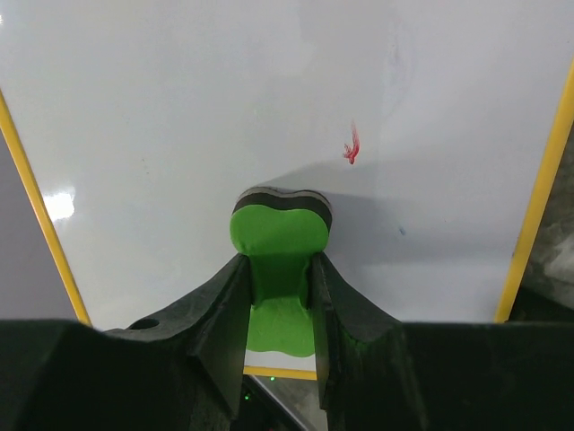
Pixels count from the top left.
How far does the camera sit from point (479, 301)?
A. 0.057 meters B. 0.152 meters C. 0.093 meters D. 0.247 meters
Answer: B
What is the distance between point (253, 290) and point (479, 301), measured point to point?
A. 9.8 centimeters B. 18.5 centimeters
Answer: A
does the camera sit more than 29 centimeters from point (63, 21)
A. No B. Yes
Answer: A
